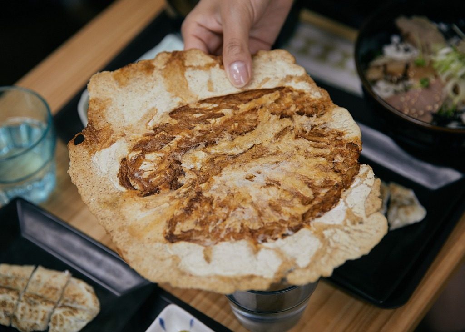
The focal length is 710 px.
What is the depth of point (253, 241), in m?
0.44
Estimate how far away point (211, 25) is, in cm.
66.0
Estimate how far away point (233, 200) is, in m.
0.46
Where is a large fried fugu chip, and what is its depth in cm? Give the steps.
Position in the image: (224, 173)
Endpoints: (80, 133), (384, 219)
Size in the image = √((384 - 80)² + (219 - 133)²) = 316 px
True size ≈ 21.0 cm
Depth = focal length · true size / size in the image = 710 · 21.0 / 316 = 47.2 cm
